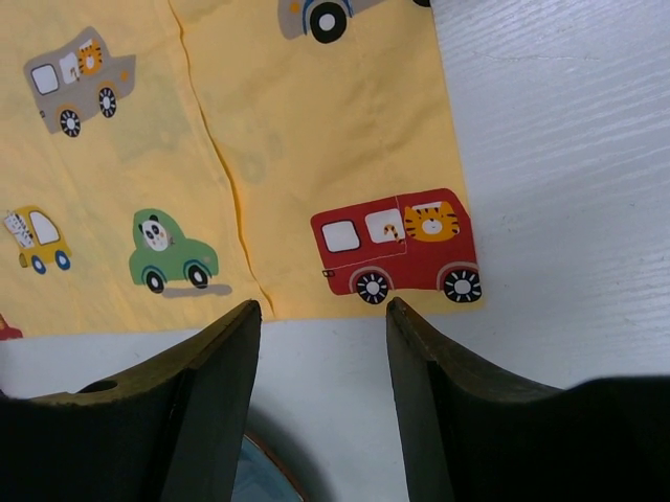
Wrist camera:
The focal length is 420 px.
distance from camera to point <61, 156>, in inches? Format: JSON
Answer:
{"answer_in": 12.0}
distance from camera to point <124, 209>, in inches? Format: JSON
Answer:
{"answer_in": 11.4}
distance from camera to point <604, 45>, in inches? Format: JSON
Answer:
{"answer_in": 5.8}
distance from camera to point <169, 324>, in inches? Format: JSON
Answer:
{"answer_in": 12.2}
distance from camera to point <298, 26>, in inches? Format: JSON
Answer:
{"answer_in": 7.6}
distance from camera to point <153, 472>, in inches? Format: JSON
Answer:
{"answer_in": 2.5}
